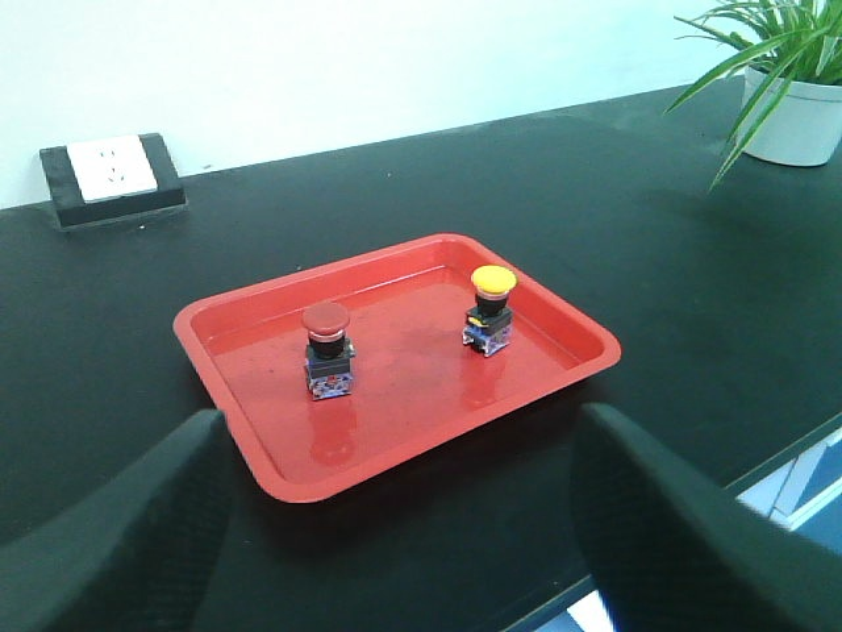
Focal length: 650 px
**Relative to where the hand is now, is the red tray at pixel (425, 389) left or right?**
right

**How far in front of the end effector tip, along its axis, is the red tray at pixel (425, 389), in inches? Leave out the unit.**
14.9

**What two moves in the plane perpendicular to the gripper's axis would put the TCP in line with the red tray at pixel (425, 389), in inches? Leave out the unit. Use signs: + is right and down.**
[0.8, 8.3]

